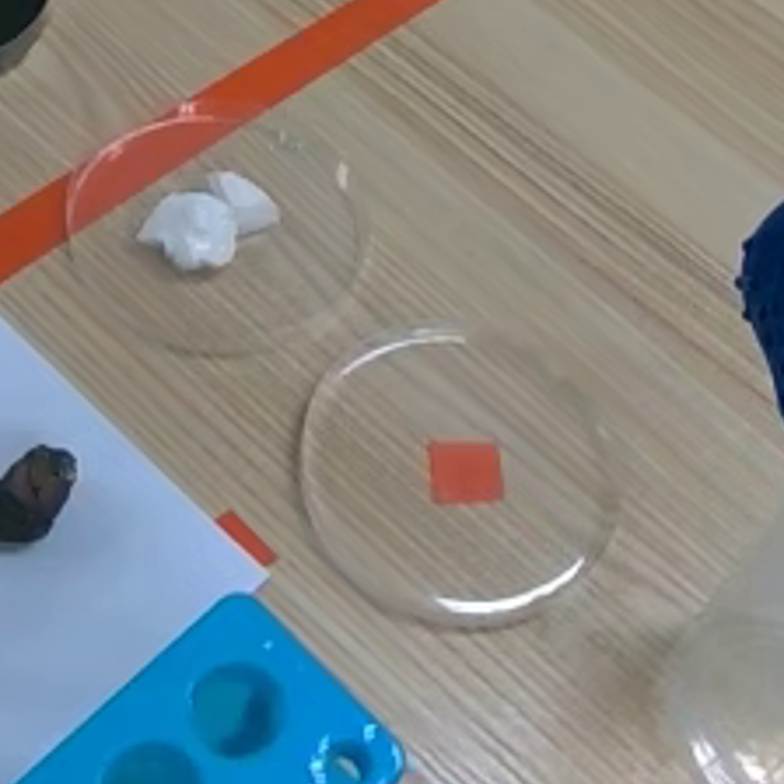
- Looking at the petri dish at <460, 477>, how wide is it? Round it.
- approximately 9cm
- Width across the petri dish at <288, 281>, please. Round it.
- approximately 9cm
